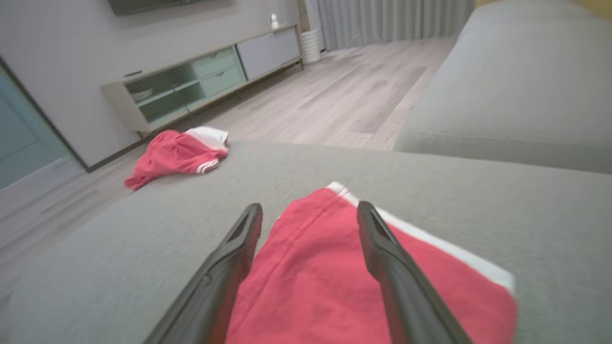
I'd like to know which is nearer the camera: the spot at 51,213 or the spot at 179,202.
=> The closer one is the spot at 179,202.
Find the depth of the spot at 90,63. [centimeters] No need to be exact.
=> 158 cm, roughly.
Which is at a greater distance from the camera, the spot at 373,136 or the spot at 310,115?
=> The spot at 310,115 is deeper.
From where the camera sits, does the spot at 357,251 lie nearer than the spot at 328,136? Reply YES or NO.
=> YES
Can you estimate how far the spot at 51,213 is from the spot at 357,251, in centimeters? No need to be exact.
=> 200 cm
Could you work out the distance between the spot at 328,136 and the spot at 90,63, in centimeters? No need to be exact.
=> approx 178 cm
